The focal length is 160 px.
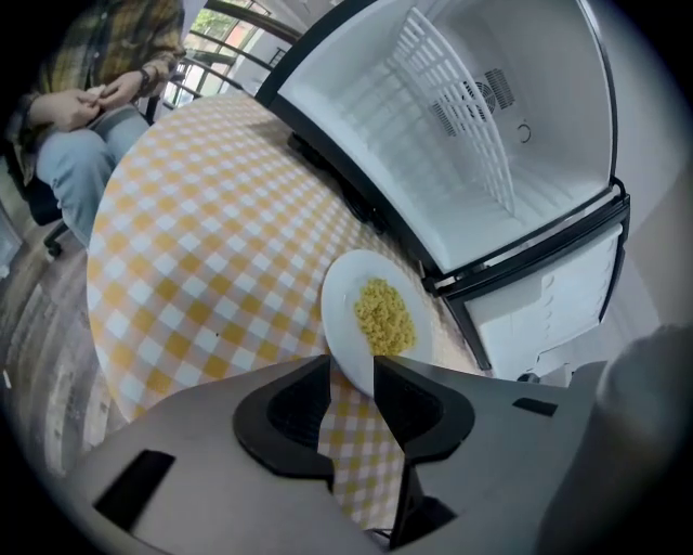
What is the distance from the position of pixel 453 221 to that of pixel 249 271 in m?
0.398

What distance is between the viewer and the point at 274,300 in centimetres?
10.4

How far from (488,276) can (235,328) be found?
1.141 ft

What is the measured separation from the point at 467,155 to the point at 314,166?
1.151ft

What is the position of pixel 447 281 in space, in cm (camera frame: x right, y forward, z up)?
(19.9, 30.5, -1.1)

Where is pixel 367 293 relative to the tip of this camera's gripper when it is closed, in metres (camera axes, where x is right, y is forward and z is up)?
(0.011, 0.060, 0.035)

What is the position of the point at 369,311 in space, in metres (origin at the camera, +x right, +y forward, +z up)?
(0.020, 0.160, -0.036)

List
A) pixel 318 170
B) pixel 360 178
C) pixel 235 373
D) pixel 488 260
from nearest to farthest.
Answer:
pixel 235 373
pixel 360 178
pixel 318 170
pixel 488 260

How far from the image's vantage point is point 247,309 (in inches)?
3.51

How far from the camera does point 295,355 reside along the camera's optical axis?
0.098 meters

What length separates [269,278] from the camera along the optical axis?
10.7 cm

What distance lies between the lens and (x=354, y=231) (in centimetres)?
21.1

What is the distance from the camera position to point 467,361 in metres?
0.354

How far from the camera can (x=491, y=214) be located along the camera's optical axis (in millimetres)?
260

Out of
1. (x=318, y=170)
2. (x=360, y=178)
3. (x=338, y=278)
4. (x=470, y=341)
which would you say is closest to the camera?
(x=338, y=278)

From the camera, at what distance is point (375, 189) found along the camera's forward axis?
190mm

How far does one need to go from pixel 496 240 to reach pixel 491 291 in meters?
0.093

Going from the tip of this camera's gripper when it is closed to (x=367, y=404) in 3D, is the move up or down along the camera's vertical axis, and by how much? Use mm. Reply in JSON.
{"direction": "down", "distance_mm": 55}

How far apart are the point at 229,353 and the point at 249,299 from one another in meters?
0.034

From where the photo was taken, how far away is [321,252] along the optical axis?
0.153 metres

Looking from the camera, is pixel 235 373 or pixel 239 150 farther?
pixel 239 150

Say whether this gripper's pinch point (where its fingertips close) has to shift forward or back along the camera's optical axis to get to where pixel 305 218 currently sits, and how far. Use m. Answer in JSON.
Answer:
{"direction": "forward", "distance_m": 0.046}

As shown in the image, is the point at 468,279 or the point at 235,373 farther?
the point at 468,279

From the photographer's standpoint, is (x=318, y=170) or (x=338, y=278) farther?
(x=318, y=170)

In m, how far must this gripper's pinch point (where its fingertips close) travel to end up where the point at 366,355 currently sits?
0.030

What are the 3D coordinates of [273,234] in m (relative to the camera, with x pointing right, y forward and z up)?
(-0.061, 0.122, 0.033)

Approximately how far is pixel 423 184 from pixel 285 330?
16.86 inches
